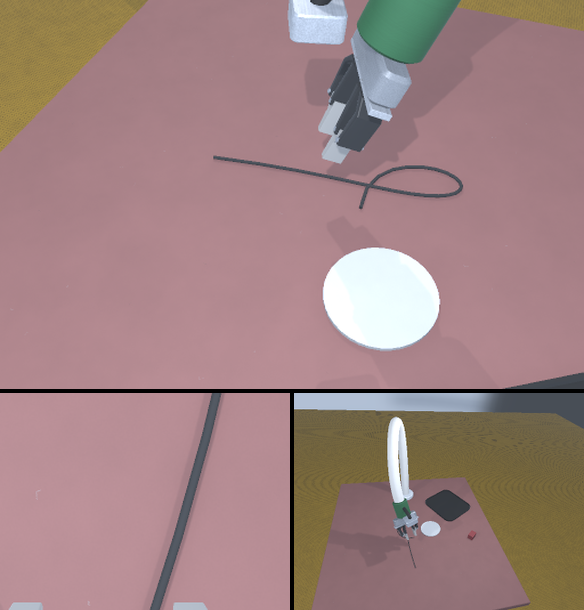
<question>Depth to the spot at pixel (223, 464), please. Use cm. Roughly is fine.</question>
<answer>18 centimeters</answer>
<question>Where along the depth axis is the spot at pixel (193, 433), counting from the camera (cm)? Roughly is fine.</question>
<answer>18 centimeters</answer>
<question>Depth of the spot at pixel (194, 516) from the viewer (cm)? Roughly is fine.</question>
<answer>17 centimeters</answer>
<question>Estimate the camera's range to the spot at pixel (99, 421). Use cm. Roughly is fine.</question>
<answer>18 centimeters</answer>
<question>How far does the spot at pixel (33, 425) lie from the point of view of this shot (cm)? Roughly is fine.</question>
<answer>18 centimeters</answer>
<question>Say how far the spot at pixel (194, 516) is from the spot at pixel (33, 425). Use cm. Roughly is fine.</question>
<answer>7 centimeters</answer>
